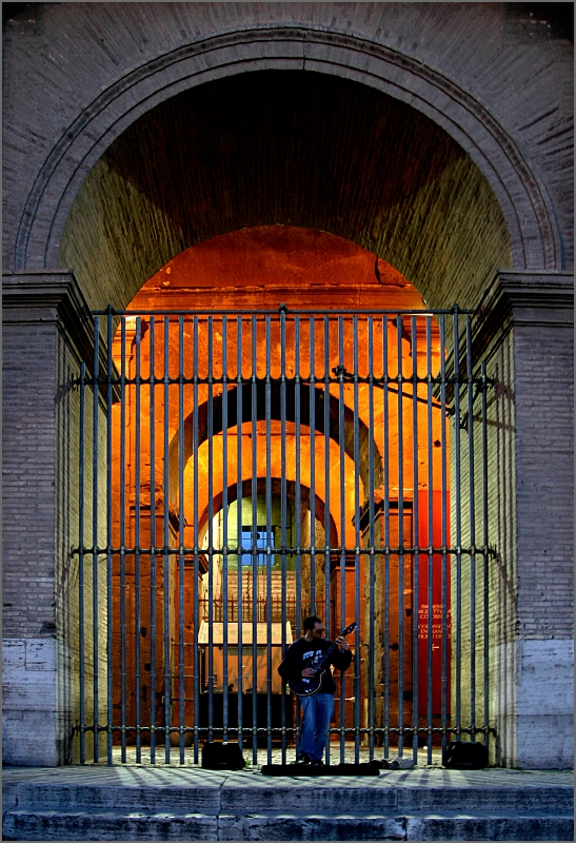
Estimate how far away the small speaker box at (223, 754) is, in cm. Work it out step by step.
Edge pixels: (201, 761), (245, 762)
Actual size ≈ 39.5 cm
Size in the image = sqrt((245 - 201)^2 + (762 - 761)^2) = 44 px
Focal length ≈ 1270 px
Depth = focal length * actual size / size in the image = 1270 * 39.5 / 44 = 1140.1 cm
